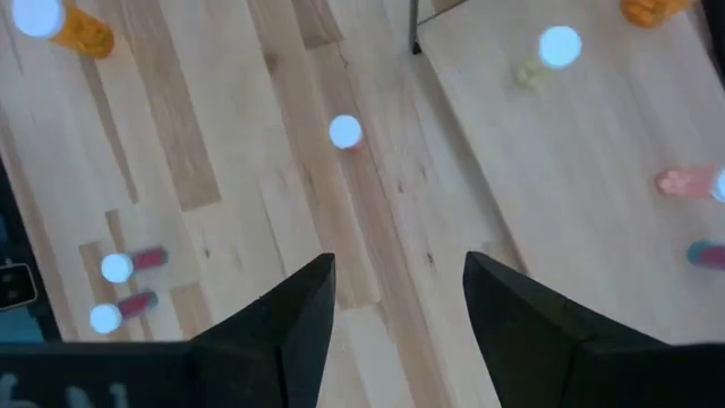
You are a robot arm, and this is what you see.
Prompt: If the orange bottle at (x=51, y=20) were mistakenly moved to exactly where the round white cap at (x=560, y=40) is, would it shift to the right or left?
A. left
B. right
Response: B

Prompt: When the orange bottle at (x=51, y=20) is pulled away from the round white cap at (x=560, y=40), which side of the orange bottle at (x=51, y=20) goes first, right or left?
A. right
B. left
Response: B

